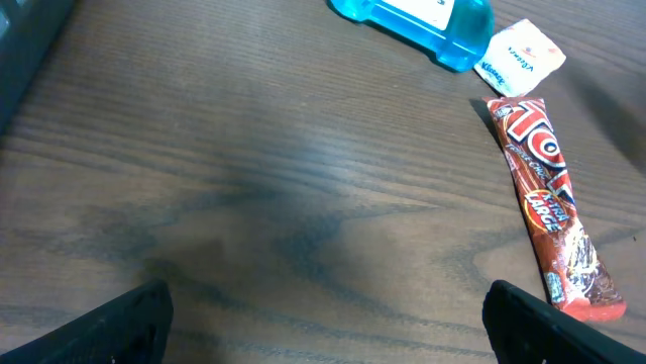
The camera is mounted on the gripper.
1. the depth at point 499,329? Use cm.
8.7
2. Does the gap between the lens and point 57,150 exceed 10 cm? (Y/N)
Y
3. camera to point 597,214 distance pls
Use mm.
263
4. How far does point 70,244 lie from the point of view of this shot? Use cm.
15.9
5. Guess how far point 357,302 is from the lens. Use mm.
186
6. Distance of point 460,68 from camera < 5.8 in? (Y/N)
N
